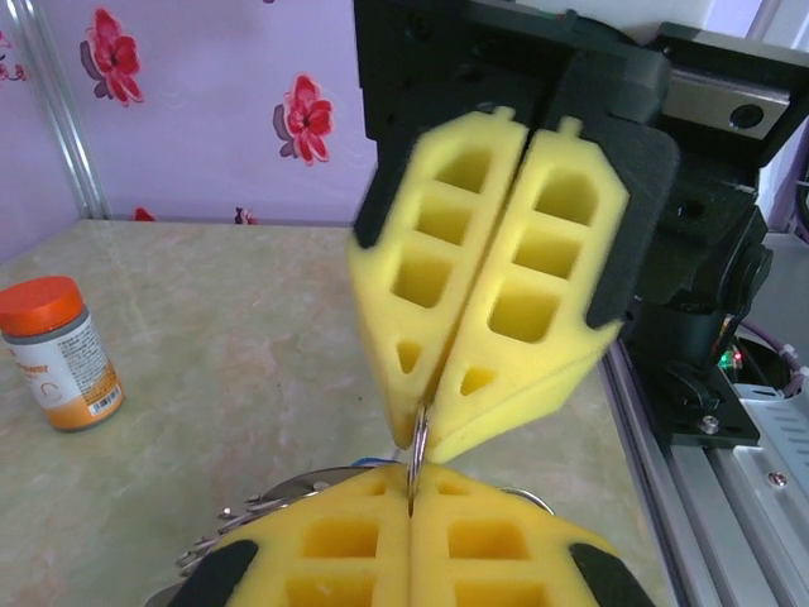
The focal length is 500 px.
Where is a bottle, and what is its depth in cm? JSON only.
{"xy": [46, 323], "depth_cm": 32.9}
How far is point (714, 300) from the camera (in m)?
0.348
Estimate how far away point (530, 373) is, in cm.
8.7
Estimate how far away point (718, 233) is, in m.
0.127
